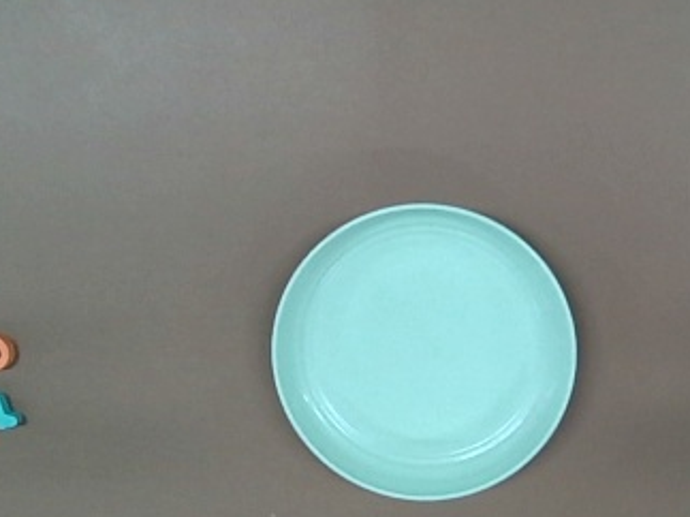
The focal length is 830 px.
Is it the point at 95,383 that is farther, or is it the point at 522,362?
the point at 95,383

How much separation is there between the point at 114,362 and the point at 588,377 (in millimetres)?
328

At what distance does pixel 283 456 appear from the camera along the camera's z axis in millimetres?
592

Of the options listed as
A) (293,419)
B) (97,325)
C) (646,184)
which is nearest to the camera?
(646,184)

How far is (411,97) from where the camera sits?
1.770 feet

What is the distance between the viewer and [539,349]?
0.54m

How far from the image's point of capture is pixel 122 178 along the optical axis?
1.915 ft

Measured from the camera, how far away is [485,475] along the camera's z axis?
547 millimetres

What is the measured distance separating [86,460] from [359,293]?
23.4 centimetres

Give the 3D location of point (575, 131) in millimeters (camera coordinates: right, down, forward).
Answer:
(150, -83, 522)

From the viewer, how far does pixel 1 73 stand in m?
0.59

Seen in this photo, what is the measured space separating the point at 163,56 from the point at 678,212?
13.95 inches

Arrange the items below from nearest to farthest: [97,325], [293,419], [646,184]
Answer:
1. [646,184]
2. [293,419]
3. [97,325]

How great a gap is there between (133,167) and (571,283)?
0.30 metres

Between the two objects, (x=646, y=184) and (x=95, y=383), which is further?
(x=95, y=383)

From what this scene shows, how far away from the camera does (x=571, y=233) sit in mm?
532

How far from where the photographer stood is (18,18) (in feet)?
1.91

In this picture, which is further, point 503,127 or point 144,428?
point 144,428

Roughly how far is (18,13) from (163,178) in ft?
0.47

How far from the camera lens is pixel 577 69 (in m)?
0.52

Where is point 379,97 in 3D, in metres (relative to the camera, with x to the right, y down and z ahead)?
(0.024, -0.106, 0.543)

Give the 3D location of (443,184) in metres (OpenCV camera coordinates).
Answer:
(0.066, -0.049, 0.544)

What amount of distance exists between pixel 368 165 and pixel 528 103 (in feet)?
0.37
